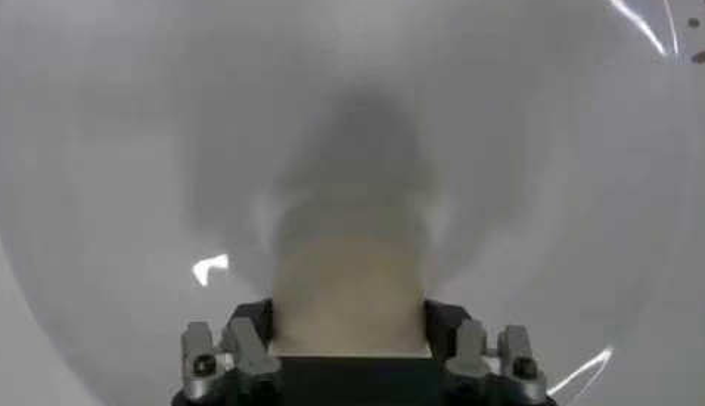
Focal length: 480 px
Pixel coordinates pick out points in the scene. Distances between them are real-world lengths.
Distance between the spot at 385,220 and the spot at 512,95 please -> Roughly 8.9 centimeters
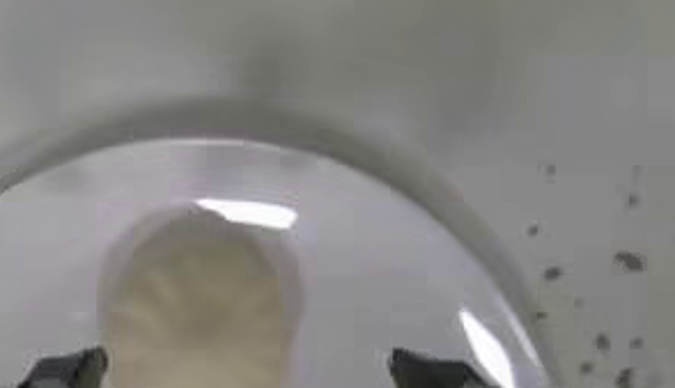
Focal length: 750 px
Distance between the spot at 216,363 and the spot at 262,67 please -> Roughly 13.5 centimeters
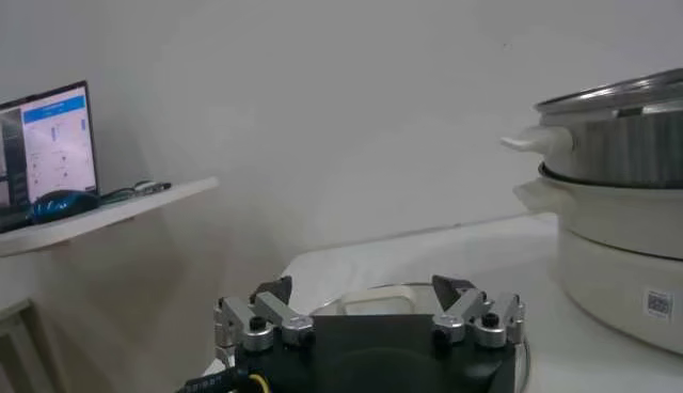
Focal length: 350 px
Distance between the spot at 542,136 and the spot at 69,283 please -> Roughly 112.7 centimeters
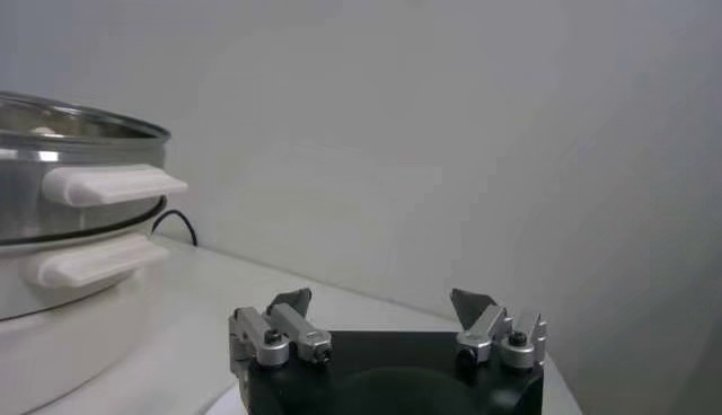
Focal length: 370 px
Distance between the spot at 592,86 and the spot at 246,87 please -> Roughly 52.0 centimeters
